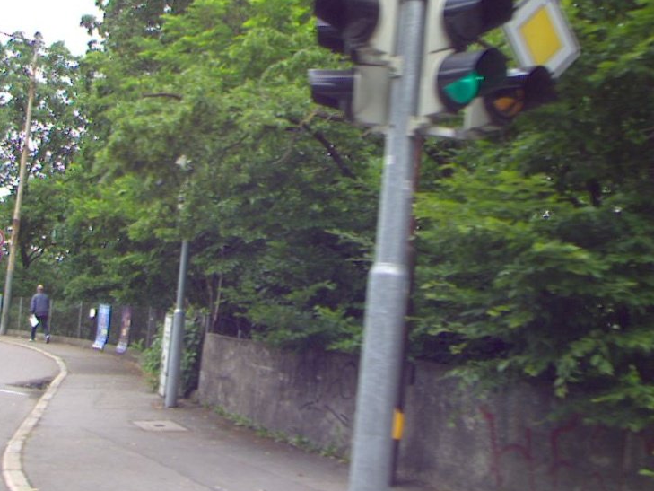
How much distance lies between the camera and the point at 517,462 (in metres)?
7.05

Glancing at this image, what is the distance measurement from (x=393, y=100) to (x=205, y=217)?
594 cm

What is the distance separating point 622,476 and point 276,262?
501cm

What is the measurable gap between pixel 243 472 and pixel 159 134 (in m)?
2.91

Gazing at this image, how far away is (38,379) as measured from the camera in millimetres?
15082

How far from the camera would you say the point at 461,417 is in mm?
6655

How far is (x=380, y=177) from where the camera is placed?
34.2ft

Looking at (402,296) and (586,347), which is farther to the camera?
(586,347)

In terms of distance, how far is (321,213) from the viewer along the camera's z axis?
34.4 feet

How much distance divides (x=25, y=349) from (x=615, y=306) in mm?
20074

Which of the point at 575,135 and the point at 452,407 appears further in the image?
the point at 452,407

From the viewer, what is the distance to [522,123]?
165 inches

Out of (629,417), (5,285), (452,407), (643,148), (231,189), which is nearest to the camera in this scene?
(629,417)

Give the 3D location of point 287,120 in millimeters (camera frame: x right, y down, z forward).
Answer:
(-397, -1146, 8644)

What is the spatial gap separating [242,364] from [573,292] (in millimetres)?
5840

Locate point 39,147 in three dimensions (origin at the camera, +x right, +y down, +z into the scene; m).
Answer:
(-11.44, -3.78, 34.56)

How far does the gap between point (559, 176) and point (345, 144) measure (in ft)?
9.57

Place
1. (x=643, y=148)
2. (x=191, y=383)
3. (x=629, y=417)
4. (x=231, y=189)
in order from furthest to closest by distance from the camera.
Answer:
(x=191, y=383) > (x=231, y=189) > (x=643, y=148) > (x=629, y=417)

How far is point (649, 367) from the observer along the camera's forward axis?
249 inches

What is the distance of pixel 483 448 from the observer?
7.31 metres

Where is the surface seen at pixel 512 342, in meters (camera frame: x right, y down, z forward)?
(1.31, 0.67, 6.45)

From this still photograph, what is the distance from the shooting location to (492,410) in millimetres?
7260

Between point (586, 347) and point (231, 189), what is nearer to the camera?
point (586, 347)
